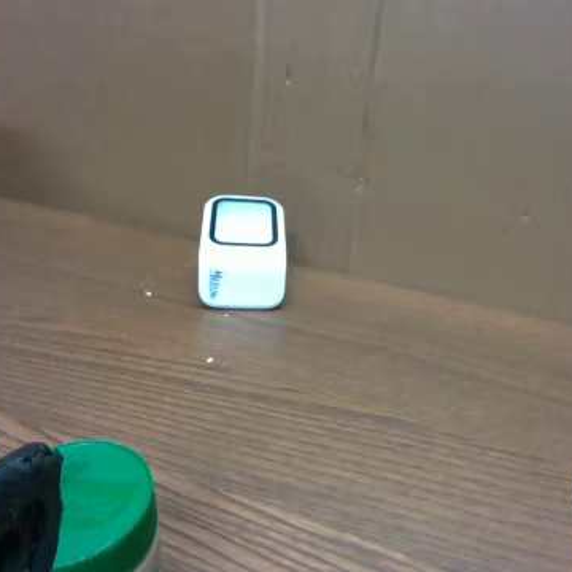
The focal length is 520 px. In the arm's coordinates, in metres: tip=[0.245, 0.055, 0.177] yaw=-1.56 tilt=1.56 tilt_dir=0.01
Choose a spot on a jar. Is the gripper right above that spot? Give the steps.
Jar: at (108, 542)
Where the gripper would land: below the picture
Error right in the picture ≈ -0.071 m
Error up in the picture ≈ 0.057 m
Picture right, in the arm's axes = (cos(yaw), sin(yaw)) = (cos(-1.56), sin(-1.56)) = (0.011, -1.000)
Picture up, in the arm's axes = (-sin(yaw), cos(yaw)) = (1.000, 0.011)
Move = error right × picture right + error up × picture up = -0.071 × (0.011, -1.000) + 0.057 × (1.000, 0.011) = (0.056, 0.072) m
Target = tip + move = (0.245, 0.055) + (0.056, 0.072) = (0.301, 0.127) m
Length of the move = √(0.056² + 0.072²) = 0.091 m
Lined up (within 0.02 m)? 0.091 ≥ 0.02, so no
